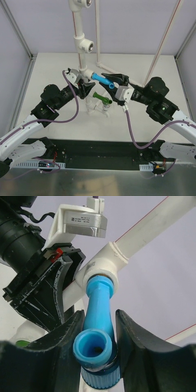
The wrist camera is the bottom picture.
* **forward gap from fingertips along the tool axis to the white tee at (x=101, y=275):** 3.6 cm
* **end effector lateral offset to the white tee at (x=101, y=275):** right by 0.1 cm
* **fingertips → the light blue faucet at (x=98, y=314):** 3.5 cm
